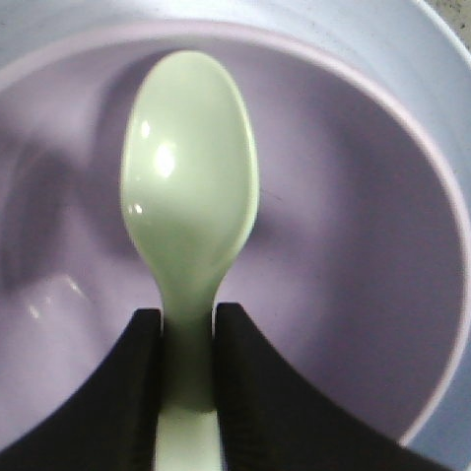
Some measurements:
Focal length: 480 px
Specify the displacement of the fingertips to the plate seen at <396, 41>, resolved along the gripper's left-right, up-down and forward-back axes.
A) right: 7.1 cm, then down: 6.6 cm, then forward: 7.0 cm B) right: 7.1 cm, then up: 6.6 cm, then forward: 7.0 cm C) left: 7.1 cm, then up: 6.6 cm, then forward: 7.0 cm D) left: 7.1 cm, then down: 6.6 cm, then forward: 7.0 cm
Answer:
B)
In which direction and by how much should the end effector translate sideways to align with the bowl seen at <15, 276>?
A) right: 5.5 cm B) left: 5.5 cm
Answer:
B)
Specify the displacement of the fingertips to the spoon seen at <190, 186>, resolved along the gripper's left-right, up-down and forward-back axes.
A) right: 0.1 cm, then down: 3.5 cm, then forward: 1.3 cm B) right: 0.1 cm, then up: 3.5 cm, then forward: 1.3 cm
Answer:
B)
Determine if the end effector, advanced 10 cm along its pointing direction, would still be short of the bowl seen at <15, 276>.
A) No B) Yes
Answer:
A)
